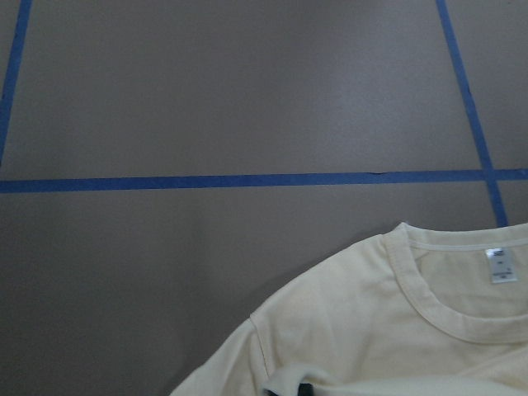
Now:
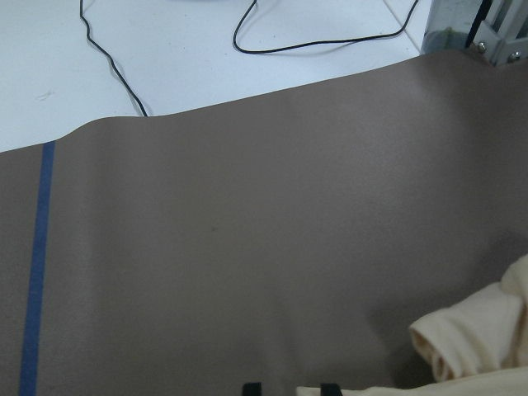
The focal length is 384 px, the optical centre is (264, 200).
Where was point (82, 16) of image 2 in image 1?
out of view
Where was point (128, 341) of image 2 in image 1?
out of view
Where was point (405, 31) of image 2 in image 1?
out of view
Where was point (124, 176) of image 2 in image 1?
out of view
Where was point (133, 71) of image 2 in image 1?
out of view
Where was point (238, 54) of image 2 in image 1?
out of view
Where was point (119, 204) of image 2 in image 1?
out of view
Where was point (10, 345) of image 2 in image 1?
out of view
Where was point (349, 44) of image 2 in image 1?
out of view
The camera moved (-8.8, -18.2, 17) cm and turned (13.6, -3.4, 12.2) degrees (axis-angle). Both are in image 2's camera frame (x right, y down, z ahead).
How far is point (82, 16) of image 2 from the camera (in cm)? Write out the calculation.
Same point in image 1: out of view, so can't triangulate
Depth by eye ≈ 60.2 cm
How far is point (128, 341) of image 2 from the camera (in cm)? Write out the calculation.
Same point in image 1: out of view, so can't triangulate
Depth by eye ≈ 22.6 cm
